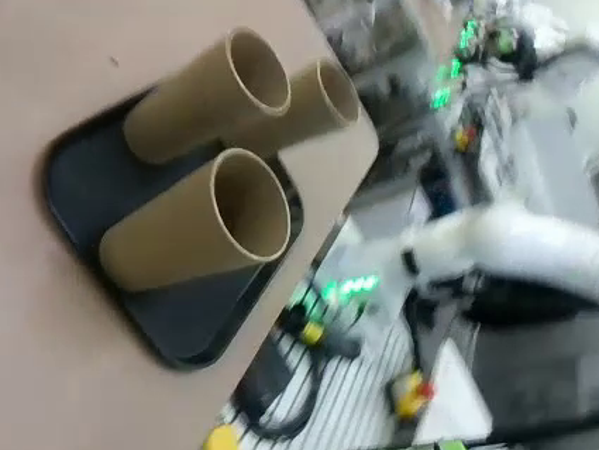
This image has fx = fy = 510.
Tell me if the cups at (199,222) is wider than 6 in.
Nope.
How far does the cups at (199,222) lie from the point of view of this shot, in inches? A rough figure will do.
Estimated at 14 in.
